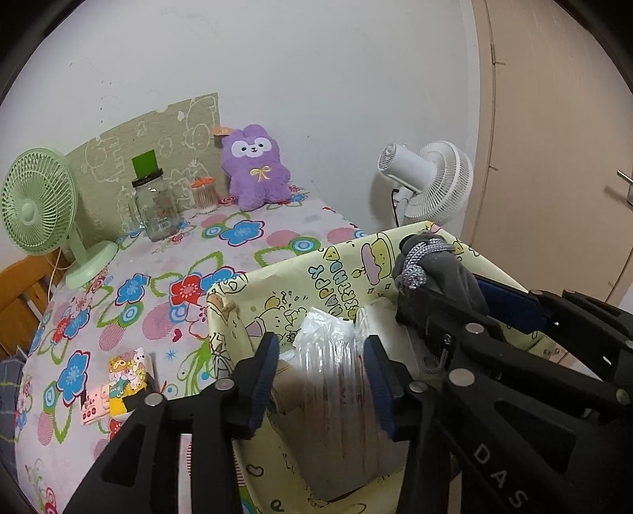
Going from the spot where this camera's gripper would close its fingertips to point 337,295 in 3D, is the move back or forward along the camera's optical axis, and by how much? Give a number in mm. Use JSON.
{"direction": "forward", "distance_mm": 61}

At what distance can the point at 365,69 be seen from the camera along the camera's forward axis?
0.52 m

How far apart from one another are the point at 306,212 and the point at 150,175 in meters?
0.32

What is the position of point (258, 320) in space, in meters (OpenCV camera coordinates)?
(-0.044, 0.032, 0.171)

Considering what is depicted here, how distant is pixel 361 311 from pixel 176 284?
0.27m

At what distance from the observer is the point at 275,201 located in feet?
1.65

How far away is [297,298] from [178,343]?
161mm

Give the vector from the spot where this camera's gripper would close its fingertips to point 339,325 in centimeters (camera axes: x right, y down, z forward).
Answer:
(1.5, 0.2, 5.0)

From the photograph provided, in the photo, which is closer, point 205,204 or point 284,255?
point 284,255

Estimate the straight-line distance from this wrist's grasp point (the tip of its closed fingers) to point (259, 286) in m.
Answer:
0.06

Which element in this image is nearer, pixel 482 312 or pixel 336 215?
pixel 482 312

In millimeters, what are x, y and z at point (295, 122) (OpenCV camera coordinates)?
(-62, -409, 552)

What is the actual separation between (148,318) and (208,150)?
440 mm

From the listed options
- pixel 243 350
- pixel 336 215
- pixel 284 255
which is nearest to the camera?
pixel 243 350

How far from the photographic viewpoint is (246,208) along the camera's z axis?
48.0 cm

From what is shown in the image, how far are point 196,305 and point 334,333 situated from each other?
0.19 meters

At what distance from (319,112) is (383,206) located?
1.380 feet

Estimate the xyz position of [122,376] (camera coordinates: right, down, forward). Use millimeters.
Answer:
(-191, 97, 164)

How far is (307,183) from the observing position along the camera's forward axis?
0.67 meters

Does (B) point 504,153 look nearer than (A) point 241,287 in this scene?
No

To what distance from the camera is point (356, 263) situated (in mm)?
185

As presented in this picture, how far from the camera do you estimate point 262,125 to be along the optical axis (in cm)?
52.2

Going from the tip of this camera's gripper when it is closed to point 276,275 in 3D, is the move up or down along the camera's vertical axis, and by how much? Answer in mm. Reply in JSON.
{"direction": "up", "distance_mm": 35}

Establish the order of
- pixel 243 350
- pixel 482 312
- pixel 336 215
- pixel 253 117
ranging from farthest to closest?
pixel 253 117 → pixel 336 215 → pixel 243 350 → pixel 482 312

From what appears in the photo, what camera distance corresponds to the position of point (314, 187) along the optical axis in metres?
0.69

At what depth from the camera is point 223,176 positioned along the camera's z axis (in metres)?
0.55

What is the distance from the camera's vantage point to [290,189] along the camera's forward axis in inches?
22.22
